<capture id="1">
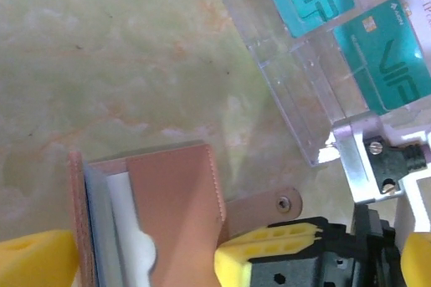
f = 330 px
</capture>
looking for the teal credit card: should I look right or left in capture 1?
right
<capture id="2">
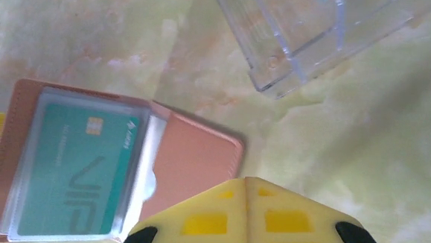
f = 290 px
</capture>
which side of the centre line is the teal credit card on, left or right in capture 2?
left
